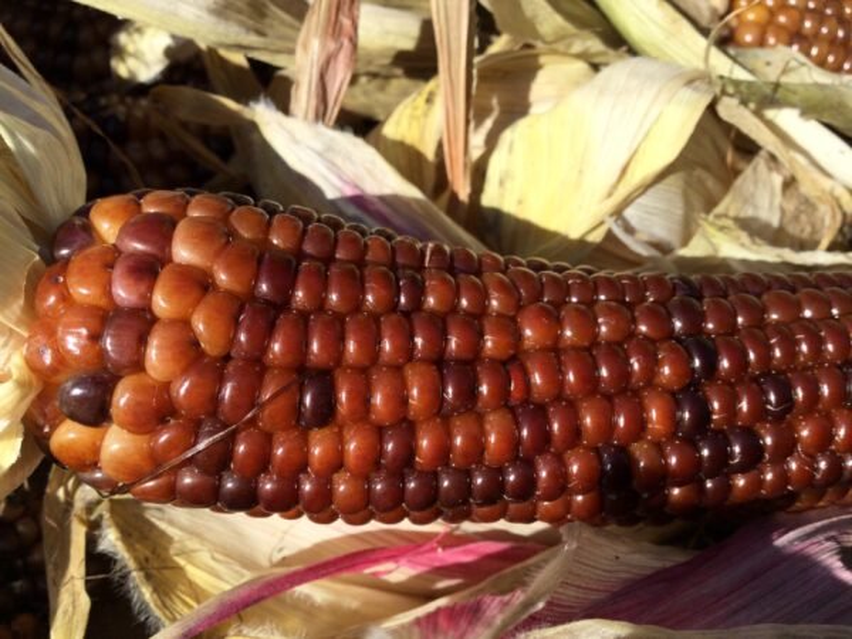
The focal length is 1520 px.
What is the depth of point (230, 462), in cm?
19.9
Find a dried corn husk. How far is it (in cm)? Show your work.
Location: (318, 166)
Opposite edges: (156, 90), (480, 246)
Apparent size = √((480 − 156)² + (246 − 90)²) = 360 px
Physical size ≈ 5.8 cm
Distance = focal length × physical size ÷ apparent size = 1520 × 5.8 ÷ 360 = 24.5 cm
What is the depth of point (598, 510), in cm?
21.6
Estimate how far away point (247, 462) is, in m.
0.198
